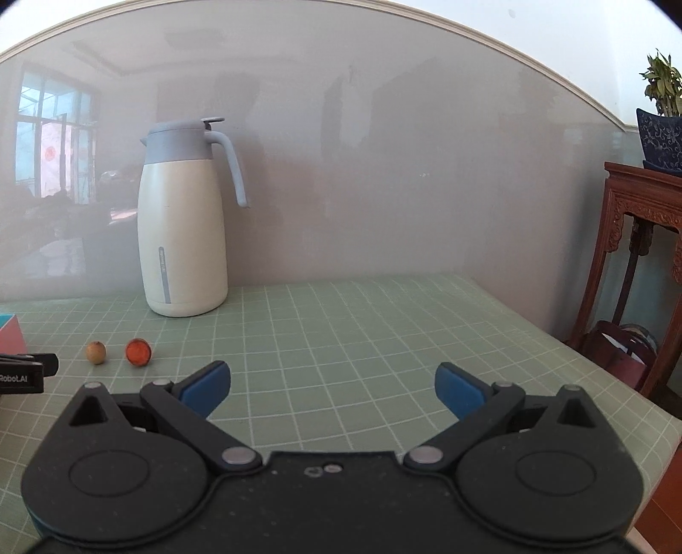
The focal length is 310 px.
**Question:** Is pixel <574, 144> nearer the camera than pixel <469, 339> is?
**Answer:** nope

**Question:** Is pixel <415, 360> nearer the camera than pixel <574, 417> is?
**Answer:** nope

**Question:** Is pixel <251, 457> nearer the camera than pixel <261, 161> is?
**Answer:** yep

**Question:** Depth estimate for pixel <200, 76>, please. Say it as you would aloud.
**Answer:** four hundred two millimetres

